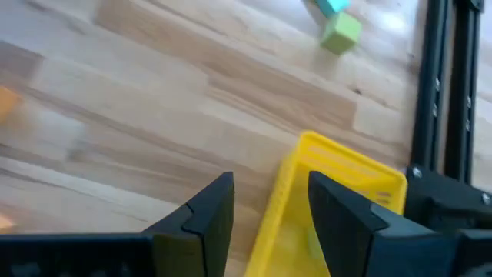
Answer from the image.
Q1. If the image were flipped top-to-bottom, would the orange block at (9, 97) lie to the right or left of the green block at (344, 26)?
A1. left

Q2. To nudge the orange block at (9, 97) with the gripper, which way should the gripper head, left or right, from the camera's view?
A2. left

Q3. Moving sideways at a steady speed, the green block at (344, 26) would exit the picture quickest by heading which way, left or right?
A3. right

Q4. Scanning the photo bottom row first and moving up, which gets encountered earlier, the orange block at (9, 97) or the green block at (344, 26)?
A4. the orange block

